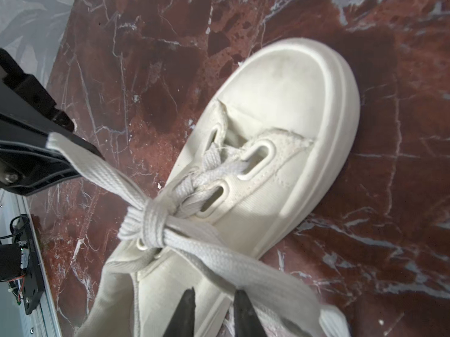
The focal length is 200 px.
Q: Across the image, toward the shoe near (264, 154), which way does the small knot near (155, 213) need to go? Left or right?
1. left
2. right
A: 2. right
Q: Tell me if the shoe near (264, 154) is up or down from the small knot near (155, 213) in this photo.
1. down
2. up
A: 2. up
Q: Does a forward translation of 6 centimeters carry the gripper's fingertips past the point level with the shoe near (264, 154)?
1. Yes
2. No
A: 1. Yes
